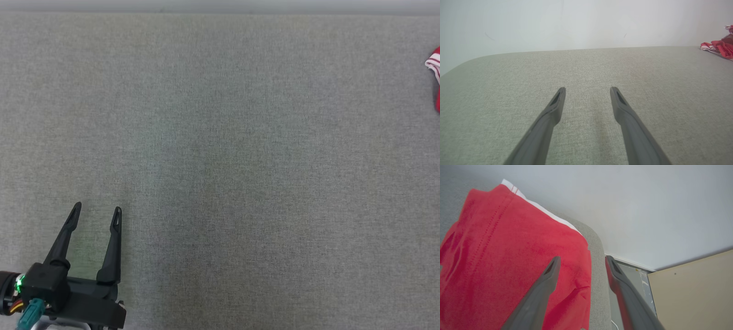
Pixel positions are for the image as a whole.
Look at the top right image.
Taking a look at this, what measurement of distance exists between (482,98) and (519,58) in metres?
0.156

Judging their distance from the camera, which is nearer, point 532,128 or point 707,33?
point 532,128

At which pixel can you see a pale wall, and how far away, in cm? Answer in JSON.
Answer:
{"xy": [586, 22], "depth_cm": 46.6}

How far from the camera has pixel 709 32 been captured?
0.565 metres

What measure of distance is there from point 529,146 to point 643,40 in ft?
2.095

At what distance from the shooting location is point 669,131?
0.140m

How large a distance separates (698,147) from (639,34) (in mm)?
531

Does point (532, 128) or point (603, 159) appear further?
point (603, 159)

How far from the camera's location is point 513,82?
21.0 cm

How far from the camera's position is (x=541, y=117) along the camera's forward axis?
7.3 cm

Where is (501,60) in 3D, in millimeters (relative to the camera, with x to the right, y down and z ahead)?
(-242, -76, 301)

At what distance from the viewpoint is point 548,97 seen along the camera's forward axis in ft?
0.586

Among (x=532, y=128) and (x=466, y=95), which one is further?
(x=466, y=95)

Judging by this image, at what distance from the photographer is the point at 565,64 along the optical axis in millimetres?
263

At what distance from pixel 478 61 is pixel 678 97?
506 millimetres

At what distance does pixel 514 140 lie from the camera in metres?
0.130

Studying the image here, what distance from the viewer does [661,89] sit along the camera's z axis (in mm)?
196

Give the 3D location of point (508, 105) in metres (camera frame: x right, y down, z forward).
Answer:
(-0.122, 0.029, 0.166)
